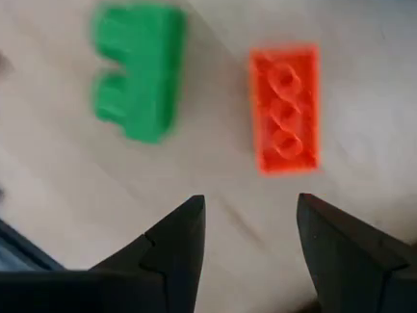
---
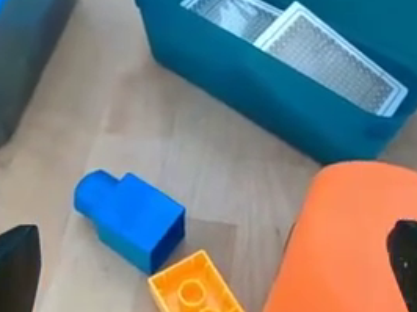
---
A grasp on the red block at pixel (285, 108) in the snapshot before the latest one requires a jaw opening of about 34mm.
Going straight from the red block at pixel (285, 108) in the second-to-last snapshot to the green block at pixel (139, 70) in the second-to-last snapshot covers 73mm.
